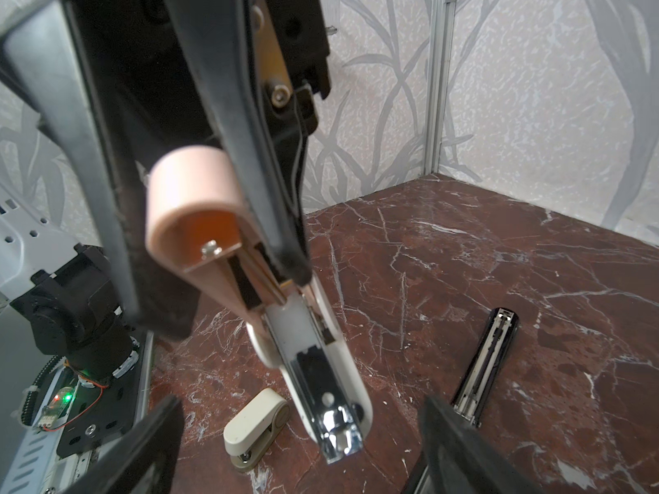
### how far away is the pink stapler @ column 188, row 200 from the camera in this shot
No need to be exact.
5 centimetres

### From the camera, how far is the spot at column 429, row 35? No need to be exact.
68 centimetres

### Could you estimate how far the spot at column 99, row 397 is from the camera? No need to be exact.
30 centimetres

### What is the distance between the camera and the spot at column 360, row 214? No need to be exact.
63 centimetres

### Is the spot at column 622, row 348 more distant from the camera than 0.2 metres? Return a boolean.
true

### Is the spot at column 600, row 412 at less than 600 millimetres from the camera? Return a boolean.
true

